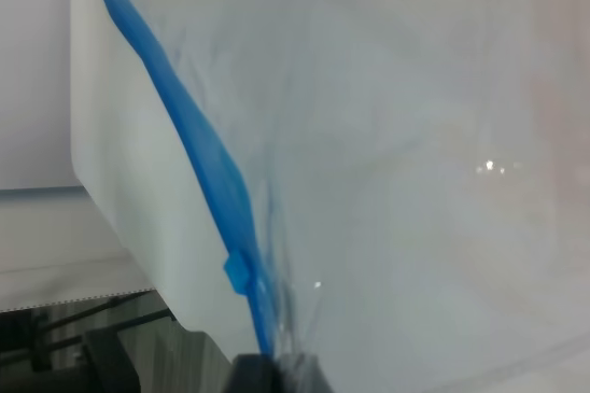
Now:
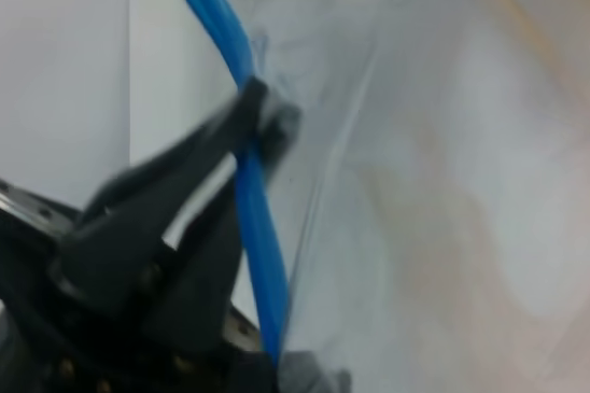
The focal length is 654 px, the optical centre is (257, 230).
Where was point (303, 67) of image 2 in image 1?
out of view
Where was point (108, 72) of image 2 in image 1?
out of view
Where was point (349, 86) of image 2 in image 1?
out of view
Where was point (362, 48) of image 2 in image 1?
out of view
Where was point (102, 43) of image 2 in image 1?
out of view
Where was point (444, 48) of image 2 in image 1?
out of view
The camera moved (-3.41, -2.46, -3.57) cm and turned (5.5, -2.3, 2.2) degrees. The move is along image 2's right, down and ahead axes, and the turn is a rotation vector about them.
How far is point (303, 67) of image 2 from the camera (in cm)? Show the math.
In image 1: out of view, so can't triangulate
Depth by eye ≈ 36.5 cm
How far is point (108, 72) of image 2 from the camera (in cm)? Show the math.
In image 1: out of view, so can't triangulate
Depth by eye ≈ 85.0 cm
